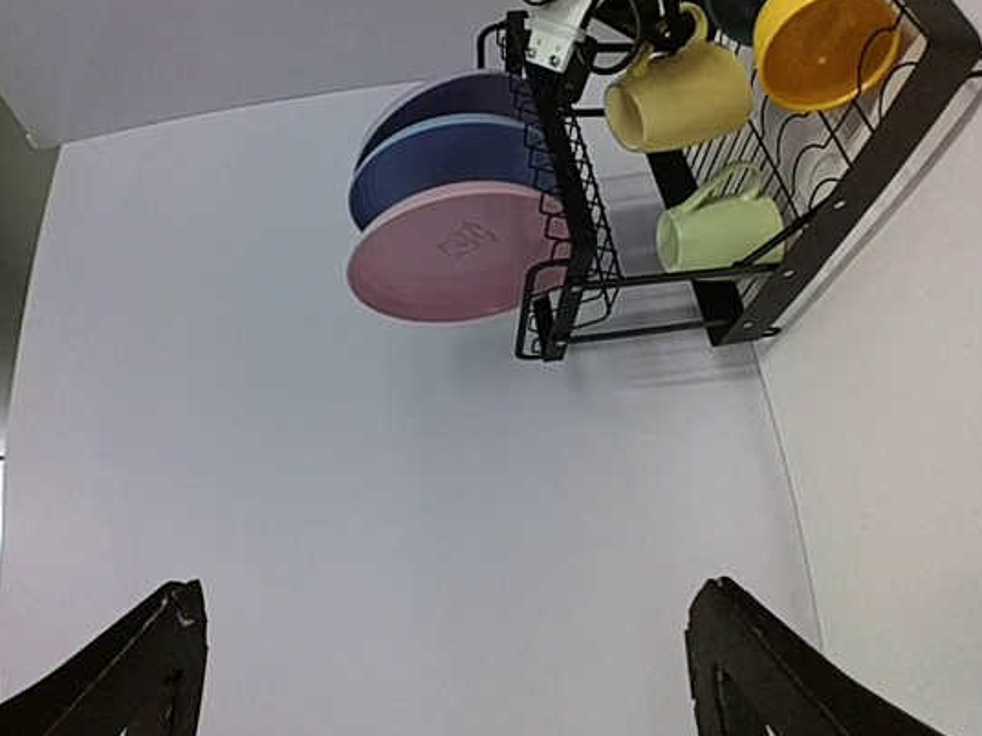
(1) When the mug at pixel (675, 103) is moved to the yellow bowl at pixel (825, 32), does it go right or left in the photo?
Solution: right
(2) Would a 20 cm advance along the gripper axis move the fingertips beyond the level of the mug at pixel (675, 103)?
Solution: no
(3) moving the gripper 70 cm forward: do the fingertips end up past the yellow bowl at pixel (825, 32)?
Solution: yes
